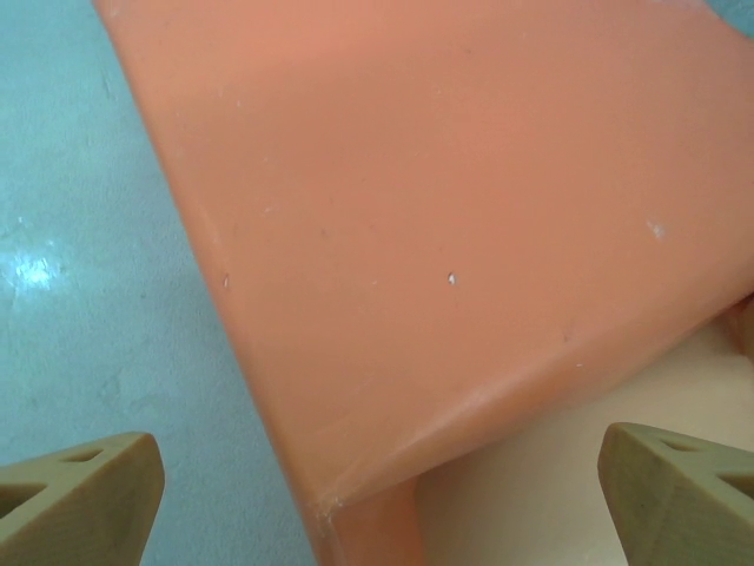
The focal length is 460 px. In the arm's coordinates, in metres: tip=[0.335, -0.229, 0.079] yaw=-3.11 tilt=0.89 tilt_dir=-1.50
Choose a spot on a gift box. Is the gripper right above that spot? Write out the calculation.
Gift box: pixel (566, 472)
Where the gripper would land: (376, 447)
Error right in the picture ≈ 0.055 m
Error up in the picture ≈ -0.003 m
Picture right, in the arm's axes = (cos(yaw), sin(yaw)) = (cos(-3.11), sin(-3.11)) = (-1.000, -0.032)
Picture up, in the arm's axes = (-sin(yaw), cos(yaw)) = (0.032, -1.000)
Move = error right · picture right + error up · picture up = 0.055 · (-1.000, -0.032) + (-0.003) · (0.032, -1.000) = (-0.055, 0.001) m
New position = tip + move = (0.335, -0.229) + (-0.055, 0.001) = (0.280, -0.228) m
Length of the move = √((-0.055)² + 0.001²) = 0.055 m
Lined up (within 0.02 m)? 0.055 ≥ 0.02, so no
